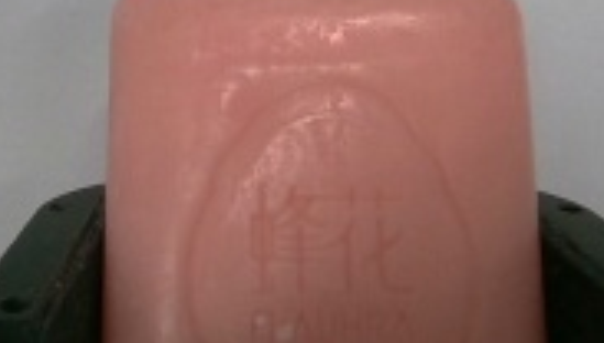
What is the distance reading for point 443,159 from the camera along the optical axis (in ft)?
0.27

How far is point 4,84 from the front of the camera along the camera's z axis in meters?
0.11

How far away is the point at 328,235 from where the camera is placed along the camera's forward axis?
79 millimetres

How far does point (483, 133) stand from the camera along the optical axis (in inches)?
3.34

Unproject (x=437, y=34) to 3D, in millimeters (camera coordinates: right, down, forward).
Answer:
(15, -16, 85)

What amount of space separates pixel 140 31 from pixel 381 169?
3.2 cm

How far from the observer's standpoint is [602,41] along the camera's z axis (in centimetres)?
12.2

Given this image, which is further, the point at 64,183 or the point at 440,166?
the point at 64,183

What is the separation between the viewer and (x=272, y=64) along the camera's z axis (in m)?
0.08

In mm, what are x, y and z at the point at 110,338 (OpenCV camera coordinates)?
(-22, 19, 80)

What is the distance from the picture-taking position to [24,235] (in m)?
0.08

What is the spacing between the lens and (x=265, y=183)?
79 millimetres

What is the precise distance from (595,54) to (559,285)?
5.2cm

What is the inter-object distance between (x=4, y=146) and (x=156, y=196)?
0.138ft

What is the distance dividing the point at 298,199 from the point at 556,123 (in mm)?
57

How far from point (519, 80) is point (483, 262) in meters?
0.02

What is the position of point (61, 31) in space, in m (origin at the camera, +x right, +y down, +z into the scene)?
(-0.039, -0.023, 0.113)

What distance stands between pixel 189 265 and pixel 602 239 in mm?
47

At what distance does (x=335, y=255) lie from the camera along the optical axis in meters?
0.08

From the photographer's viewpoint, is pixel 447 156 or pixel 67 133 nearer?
pixel 447 156

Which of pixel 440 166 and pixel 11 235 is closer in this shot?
pixel 440 166
